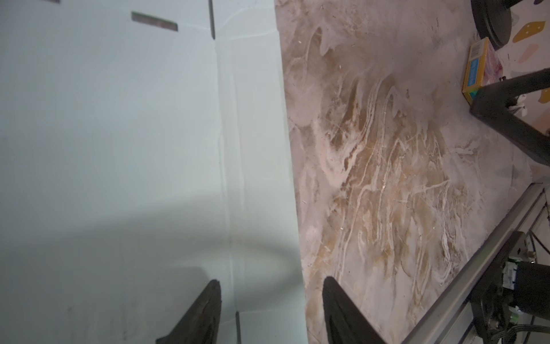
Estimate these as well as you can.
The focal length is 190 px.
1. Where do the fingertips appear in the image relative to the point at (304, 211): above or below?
The fingertips appear below the point at (304, 211) in the image.
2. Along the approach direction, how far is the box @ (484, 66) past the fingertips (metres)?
0.228 metres.
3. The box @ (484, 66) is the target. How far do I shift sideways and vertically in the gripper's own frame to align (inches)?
Move the gripper 11.2 inches to the right and 3.9 inches up.
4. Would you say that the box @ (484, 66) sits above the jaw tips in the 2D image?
Yes.
